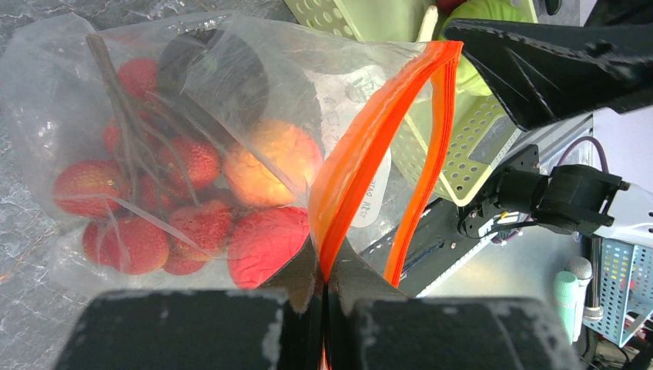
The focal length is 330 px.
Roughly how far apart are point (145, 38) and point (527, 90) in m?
0.269

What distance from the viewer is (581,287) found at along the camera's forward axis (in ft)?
2.211

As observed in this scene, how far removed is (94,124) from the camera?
0.249 metres

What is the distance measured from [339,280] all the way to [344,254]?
0.82 inches

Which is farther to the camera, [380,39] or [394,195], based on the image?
[394,195]

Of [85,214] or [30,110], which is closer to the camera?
[30,110]

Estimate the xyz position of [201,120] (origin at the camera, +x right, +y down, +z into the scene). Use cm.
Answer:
(-10.3, -5.1, 26.2)

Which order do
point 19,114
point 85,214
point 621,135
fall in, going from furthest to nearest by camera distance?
point 621,135 → point 85,214 → point 19,114

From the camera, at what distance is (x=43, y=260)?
0.802ft

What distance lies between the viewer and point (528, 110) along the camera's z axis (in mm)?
194

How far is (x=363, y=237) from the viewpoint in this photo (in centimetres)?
40.3

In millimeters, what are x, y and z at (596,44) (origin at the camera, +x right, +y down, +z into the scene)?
(120, -64, 149)

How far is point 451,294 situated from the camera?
522 mm

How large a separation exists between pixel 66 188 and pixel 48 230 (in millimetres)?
33

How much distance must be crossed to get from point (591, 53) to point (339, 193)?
0.452 ft

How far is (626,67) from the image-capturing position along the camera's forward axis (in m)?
0.144

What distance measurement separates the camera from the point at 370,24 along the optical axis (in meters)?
0.345

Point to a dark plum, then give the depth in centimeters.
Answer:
(223, 76), 27.5 centimeters
